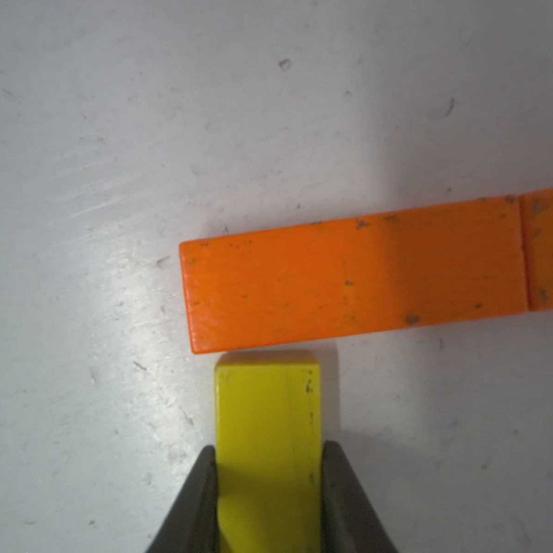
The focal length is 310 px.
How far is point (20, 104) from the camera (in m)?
0.095
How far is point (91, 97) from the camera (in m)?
0.094
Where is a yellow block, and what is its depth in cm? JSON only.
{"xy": [267, 390], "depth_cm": 8.0}
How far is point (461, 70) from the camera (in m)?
0.088
